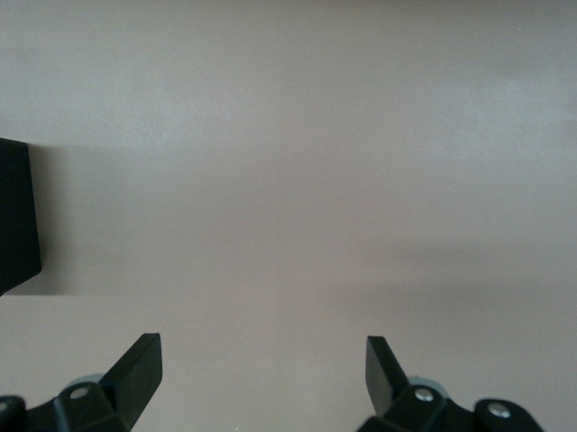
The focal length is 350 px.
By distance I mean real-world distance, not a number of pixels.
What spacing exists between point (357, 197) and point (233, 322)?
30.1 cm

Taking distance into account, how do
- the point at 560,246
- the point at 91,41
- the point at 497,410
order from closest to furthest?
the point at 497,410 → the point at 91,41 → the point at 560,246

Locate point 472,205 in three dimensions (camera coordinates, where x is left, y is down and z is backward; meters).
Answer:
(-0.297, -0.019, -0.567)

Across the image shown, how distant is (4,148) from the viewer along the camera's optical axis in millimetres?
509

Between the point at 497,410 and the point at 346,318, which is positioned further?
the point at 346,318

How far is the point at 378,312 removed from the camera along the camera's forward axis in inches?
23.46

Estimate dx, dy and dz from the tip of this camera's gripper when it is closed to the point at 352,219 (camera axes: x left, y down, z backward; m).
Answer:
(-0.113, -0.057, -0.409)

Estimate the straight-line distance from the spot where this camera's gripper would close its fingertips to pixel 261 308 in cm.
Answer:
44.7

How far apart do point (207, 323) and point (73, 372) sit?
26.5 cm

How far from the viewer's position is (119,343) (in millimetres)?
612

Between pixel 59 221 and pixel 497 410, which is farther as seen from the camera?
pixel 59 221

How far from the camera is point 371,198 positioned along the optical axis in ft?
1.862

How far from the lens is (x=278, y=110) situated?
0.550m

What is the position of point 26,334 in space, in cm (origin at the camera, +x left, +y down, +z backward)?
(46.8, 20.8, -61.2)

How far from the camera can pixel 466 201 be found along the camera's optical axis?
0.566 meters

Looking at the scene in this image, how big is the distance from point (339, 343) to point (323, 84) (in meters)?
0.434

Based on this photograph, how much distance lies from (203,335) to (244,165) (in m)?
0.304

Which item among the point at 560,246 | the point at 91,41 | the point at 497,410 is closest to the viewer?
the point at 497,410

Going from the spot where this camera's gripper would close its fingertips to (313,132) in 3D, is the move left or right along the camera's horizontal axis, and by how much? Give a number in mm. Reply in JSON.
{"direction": "right", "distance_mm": 46}

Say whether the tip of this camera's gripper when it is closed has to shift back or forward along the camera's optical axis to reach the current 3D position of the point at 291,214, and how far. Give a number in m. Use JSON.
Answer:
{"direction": "forward", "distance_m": 0.410}

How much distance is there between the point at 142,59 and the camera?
1.776 ft

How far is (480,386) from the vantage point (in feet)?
2.011

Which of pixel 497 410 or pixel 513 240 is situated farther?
pixel 513 240

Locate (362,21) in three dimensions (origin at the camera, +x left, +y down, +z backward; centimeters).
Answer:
(-11.0, -30.0, -52.8)

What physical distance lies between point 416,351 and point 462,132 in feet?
1.237

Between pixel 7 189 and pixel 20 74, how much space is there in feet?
0.621

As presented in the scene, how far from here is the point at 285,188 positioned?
56.8 centimetres
